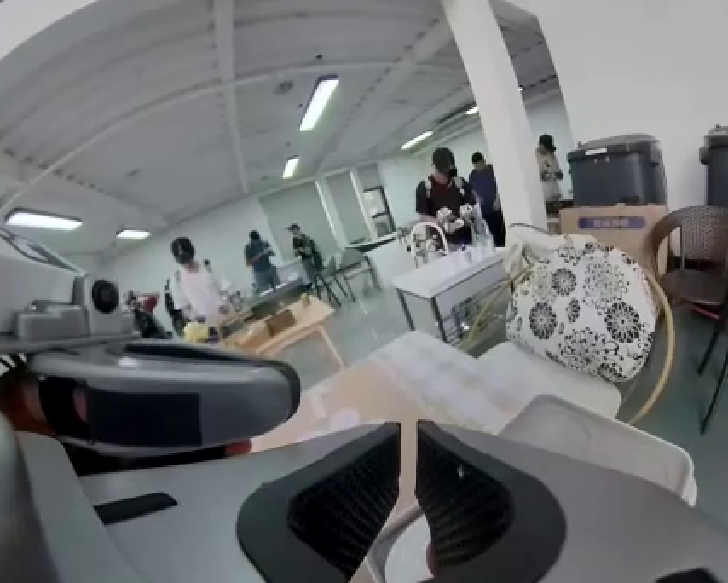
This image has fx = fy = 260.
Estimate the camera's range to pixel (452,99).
363.9 centimetres
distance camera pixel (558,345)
51.5 centimetres
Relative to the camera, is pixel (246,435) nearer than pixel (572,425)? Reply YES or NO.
YES
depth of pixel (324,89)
210.0 centimetres
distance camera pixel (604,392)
39.8 centimetres
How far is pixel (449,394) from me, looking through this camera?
40.0 centimetres
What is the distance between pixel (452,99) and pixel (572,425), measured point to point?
499.2 centimetres
